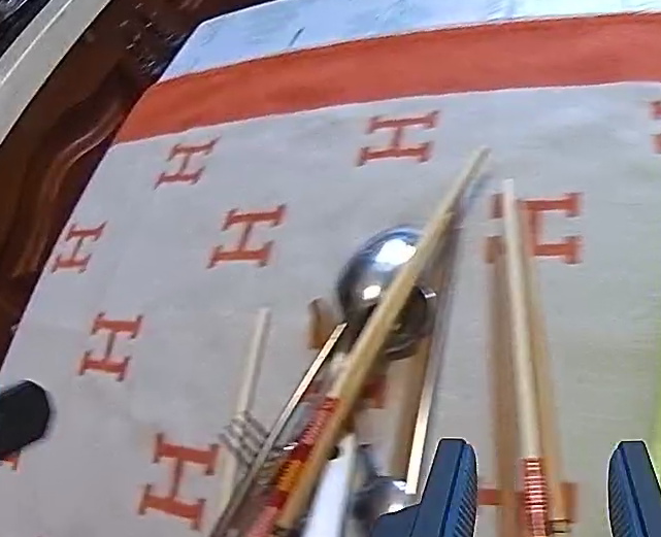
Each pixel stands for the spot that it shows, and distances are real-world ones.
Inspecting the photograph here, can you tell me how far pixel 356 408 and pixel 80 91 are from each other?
1.735ft

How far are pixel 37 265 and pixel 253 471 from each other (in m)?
0.427

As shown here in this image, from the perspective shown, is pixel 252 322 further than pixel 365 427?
Yes

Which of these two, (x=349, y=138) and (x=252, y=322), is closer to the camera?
(x=252, y=322)

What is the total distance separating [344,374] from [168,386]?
4.77 inches

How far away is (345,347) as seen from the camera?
0.999ft

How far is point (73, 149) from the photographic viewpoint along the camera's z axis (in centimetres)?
64.4

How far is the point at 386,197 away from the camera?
0.354 meters

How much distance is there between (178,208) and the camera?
0.437 meters

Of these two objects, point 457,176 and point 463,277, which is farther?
point 457,176

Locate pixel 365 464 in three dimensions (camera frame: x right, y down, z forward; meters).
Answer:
(0.013, 0.084, 0.265)

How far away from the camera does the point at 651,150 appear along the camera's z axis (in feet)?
0.972

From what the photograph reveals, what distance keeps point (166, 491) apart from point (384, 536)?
24.8cm

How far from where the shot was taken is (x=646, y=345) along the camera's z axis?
23.9cm

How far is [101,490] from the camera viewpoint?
329mm

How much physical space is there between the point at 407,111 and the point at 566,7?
14.6 cm

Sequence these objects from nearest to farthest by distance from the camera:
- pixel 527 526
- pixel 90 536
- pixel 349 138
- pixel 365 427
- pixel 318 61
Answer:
pixel 527 526, pixel 365 427, pixel 90 536, pixel 349 138, pixel 318 61

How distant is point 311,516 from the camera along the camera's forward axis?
254 millimetres

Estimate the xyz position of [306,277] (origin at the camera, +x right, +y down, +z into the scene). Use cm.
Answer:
(-1.3, 0.5, 34.5)

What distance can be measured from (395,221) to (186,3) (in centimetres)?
60.0

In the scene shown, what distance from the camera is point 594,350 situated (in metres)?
0.250

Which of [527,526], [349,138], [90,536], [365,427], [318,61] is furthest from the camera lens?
[318,61]

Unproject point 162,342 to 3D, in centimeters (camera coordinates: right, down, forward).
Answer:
(-10.2, 4.2, 36.8)
